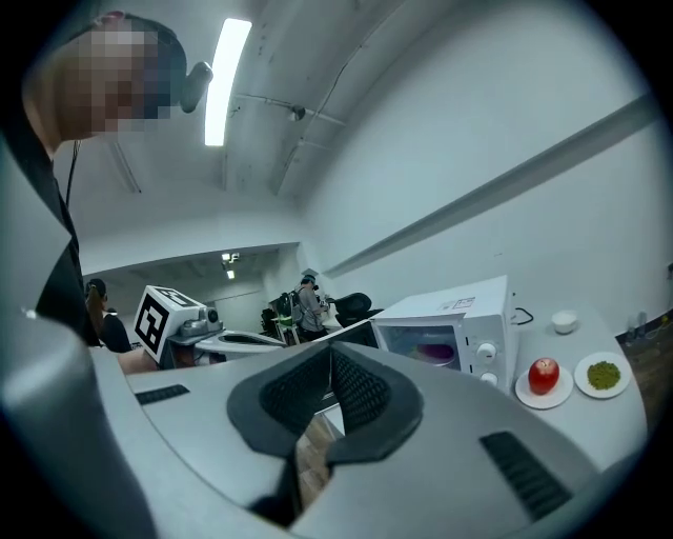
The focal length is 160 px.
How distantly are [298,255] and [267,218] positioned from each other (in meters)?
0.876

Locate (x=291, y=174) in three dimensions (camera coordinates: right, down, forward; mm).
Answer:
(-735, -1586, 2417)

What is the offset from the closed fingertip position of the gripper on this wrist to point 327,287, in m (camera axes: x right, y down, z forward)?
(-0.128, 0.301, 2.654)

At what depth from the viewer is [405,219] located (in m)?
1.381

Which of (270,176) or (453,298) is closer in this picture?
(453,298)

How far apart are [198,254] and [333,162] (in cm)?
234.3

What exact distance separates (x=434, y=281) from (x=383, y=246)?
2.245 feet

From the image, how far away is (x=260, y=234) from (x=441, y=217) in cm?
250.9

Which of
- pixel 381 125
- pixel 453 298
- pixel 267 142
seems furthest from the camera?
pixel 267 142

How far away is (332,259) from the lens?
2.454 meters

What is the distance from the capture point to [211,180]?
2.095 meters

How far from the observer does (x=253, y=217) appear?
2.471 meters

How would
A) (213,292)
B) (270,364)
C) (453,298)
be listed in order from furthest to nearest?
(213,292), (453,298), (270,364)

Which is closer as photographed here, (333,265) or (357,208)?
(357,208)

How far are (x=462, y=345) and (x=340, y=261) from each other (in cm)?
204.3

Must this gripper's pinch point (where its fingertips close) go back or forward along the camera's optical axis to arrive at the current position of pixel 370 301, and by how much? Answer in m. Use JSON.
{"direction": "forward", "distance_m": 0.868}

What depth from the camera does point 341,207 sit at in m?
2.051

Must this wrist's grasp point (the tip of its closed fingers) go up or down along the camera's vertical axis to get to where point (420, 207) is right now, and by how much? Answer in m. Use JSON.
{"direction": "up", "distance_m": 0.573}

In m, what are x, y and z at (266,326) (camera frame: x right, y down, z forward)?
(-2.043, 1.760, 4.355)

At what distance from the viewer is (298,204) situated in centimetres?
299.0

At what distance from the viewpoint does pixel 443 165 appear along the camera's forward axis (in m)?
0.982

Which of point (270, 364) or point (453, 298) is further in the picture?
point (453, 298)

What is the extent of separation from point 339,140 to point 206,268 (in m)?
4.989

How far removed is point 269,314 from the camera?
451.8cm

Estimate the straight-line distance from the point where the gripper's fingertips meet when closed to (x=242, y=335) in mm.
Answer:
153

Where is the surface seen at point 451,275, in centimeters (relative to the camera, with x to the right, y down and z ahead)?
(102.8, 6.7, 122.0)

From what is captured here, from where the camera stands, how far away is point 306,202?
273.4 centimetres
